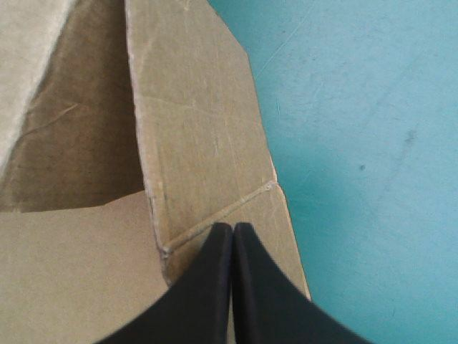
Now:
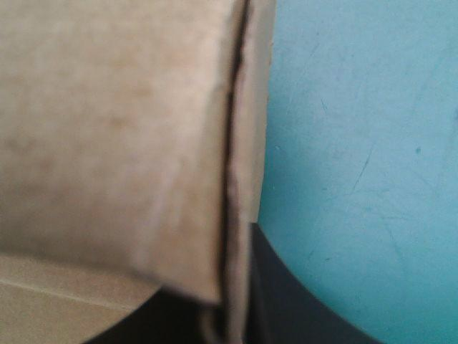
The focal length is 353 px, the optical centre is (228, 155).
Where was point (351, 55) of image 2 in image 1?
[312, 59]
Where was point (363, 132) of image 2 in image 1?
[310, 139]
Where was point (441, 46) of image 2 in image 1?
[405, 63]
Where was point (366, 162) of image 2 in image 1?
[309, 169]
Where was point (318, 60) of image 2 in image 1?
[279, 59]
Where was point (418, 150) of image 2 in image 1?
[362, 168]
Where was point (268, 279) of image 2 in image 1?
on the gripper
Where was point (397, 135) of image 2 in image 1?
[344, 147]
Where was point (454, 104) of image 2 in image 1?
[409, 125]
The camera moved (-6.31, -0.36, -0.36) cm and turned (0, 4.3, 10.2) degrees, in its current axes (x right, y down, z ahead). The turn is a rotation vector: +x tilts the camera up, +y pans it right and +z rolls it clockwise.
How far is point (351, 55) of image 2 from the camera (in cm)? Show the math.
Match in image 1: (312, 59)
Lens distortion: small
With the camera's turn undone = (312, 59) rotated by (0, -4.3, -10.2) degrees = (267, 49)
Disparity in x = 267 - 351 = -84 px
Pixels from centre = 267 - 228 = 39 px
Depth = (focal length * move right - pixels from centre * move ahead) / disparity = (353 * (-6.31) - 39 * (-0.36)) / (-84) = (-2227.43 - (-14.04)) / (-84) = -2213.39 / (-84) = 26.3 cm
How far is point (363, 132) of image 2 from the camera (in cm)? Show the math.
Match in image 1: (310, 139)
Lens distortion: small
With the camera's turn undone = (310, 139) rotated by (0, -4.3, -10.2) degrees = (279, 127)
Disparity in x = 279 - 363 = -84 px
Pixels from centre = 279 - 228 = 51 px
Depth = (focal length * move right - pixels from centre * move ahead) / disparity = (353 * (-6.31) - 51 * (-0.36)) / (-84) = (-2227.43 - (-18.36)) / (-84) = -2209.07 / (-84) = 26.3 cm
